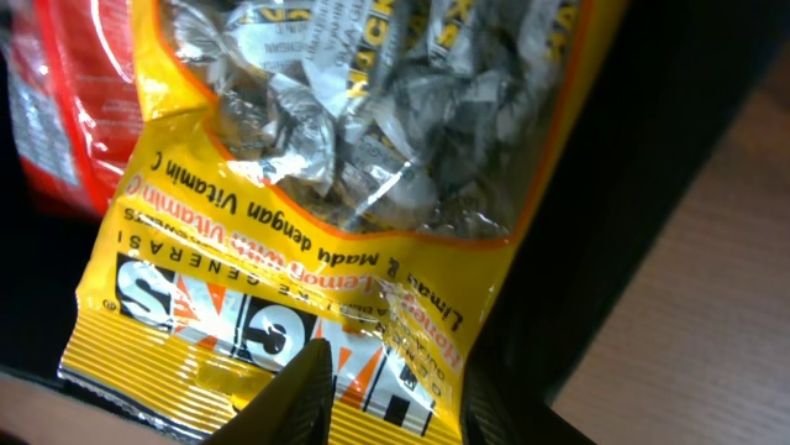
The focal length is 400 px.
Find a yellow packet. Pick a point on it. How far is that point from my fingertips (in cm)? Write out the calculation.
Where the fingertips would meet: at (390, 367), depth ≈ 9.5 cm
Yellow packet: at (251, 263), depth ≈ 8.9 cm
Forward = object depth - fingertip depth = 8.9 - 9.5 = -0.6 cm
Right of the fingertips ≈ -3.1 cm
Down from the fingertips ≈ -2.5 cm
Total distance = √(forward² + right² + down²) = √((-0.6)² + (-3.1)² + (-2.5)²) = 4.0 cm
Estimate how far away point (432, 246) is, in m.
0.08
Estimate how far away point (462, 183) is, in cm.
8.1
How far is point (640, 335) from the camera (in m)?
0.15
